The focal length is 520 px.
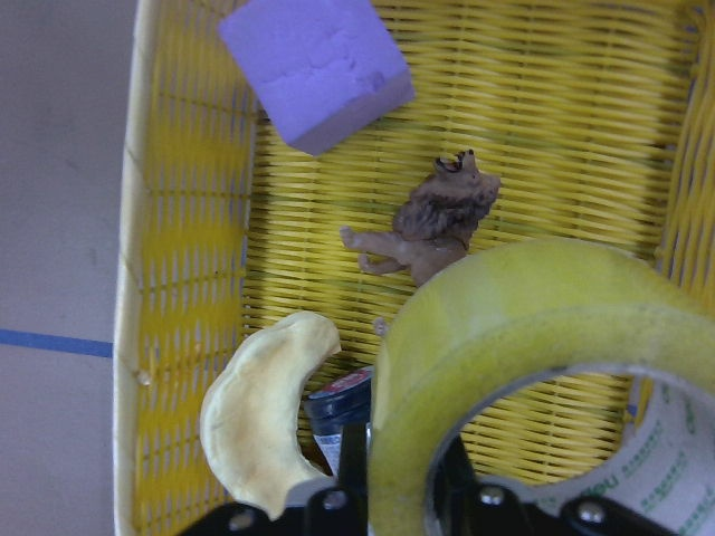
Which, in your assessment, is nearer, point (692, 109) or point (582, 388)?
point (692, 109)

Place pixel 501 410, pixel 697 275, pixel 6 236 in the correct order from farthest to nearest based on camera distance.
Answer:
pixel 6 236, pixel 501 410, pixel 697 275

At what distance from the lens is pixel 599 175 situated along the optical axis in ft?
0.858

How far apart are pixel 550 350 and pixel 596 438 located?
19.1cm

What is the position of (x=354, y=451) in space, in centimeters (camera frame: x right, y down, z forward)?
(-0.1, 4.9, 13.8)

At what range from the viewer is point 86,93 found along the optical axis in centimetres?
31.3

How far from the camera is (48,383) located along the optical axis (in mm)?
339

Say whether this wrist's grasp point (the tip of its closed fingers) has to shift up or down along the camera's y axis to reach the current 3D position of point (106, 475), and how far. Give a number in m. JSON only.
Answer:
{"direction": "down", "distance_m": 0.077}

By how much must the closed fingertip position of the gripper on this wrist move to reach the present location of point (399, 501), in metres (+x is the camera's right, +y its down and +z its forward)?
(-0.002, 0.002, -0.029)

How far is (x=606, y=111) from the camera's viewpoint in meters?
0.256

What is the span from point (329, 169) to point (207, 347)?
117 millimetres

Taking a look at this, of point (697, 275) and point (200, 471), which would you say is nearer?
point (697, 275)

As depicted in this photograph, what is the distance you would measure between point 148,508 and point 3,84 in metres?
0.271

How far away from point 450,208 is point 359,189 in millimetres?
57

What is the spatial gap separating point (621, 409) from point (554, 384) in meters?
0.036

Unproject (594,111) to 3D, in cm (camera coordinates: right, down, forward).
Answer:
(11.6, -7.8, 25.7)

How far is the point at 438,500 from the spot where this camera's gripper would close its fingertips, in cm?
2.5

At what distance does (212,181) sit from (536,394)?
20.4cm

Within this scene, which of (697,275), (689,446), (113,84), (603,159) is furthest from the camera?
(113,84)

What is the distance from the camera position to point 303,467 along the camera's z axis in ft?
0.880

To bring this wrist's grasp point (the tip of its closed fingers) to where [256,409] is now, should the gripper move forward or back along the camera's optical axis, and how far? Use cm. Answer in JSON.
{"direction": "forward", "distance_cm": 9.4}

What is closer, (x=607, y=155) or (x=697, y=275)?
(x=697, y=275)

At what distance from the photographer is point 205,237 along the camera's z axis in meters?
0.271

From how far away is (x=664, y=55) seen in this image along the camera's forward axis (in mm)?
248

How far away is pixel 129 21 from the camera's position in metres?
0.304

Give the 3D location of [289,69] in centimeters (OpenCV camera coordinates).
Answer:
(-2.9, -8.4, 21.9)

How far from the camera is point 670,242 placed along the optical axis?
252 mm
